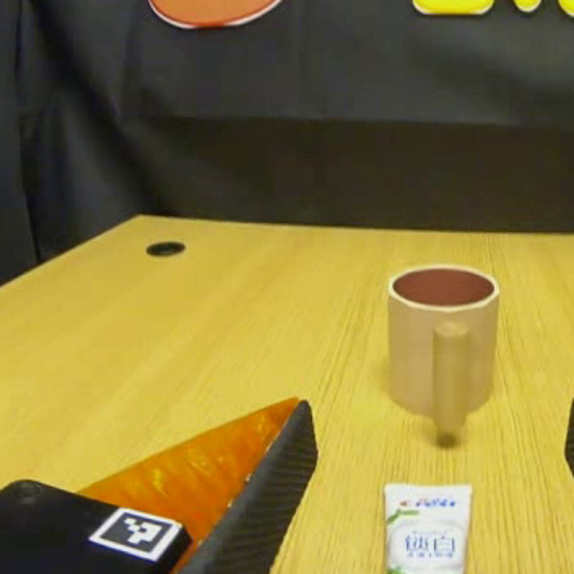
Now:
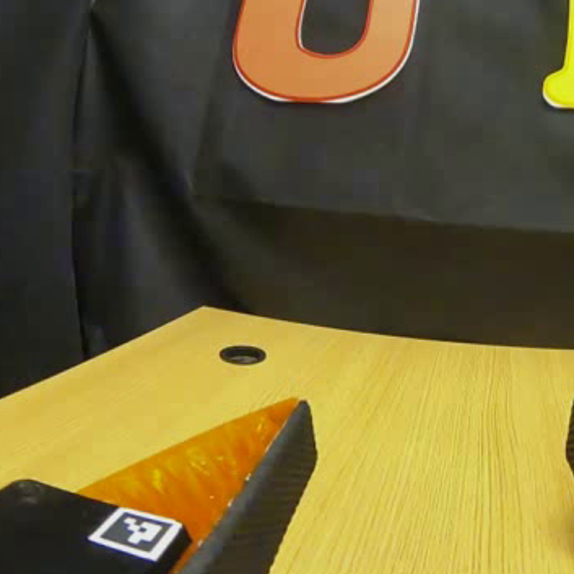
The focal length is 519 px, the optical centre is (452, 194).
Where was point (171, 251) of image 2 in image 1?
[108, 168]
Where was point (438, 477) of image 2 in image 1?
[299, 316]
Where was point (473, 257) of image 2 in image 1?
[357, 150]
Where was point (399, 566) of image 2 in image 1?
[251, 374]
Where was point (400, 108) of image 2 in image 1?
[291, 24]
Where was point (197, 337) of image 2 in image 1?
[130, 239]
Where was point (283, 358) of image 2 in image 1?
[200, 249]
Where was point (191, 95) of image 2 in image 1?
[113, 30]
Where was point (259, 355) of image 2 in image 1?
[179, 248]
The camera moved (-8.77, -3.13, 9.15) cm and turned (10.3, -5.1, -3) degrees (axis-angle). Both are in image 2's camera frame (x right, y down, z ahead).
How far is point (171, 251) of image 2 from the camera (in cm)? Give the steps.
In image 1: (108, 168)
Lens distortion: too large to triangulate
Estimated depth ≈ 62.6 cm
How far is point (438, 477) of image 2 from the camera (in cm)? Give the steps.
In image 1: (299, 316)
Lens distortion: too large to triangulate
Estimated depth ≈ 29.3 cm
